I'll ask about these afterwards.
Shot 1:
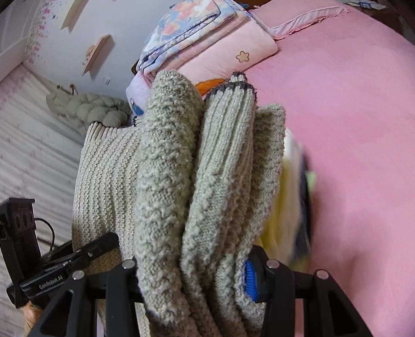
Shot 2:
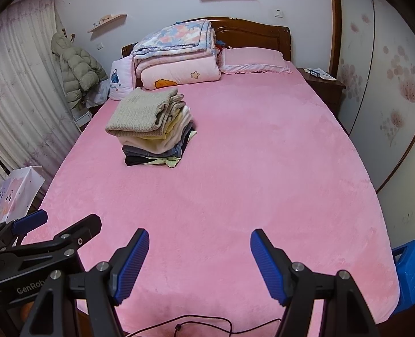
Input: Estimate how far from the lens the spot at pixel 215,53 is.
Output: 1.114m
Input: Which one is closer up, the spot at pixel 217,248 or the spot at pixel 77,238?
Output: the spot at pixel 77,238
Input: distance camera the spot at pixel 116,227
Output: 0.523m
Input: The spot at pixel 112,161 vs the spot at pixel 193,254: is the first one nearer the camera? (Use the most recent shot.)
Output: no
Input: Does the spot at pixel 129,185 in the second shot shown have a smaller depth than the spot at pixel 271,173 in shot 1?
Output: no
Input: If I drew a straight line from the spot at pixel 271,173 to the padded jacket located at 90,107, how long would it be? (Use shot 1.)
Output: 1.586m
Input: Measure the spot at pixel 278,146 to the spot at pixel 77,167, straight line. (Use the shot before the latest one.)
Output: 1.806m
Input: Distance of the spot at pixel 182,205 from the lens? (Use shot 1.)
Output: 0.078m
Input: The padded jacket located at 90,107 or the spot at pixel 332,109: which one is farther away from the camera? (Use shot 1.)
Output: the padded jacket located at 90,107
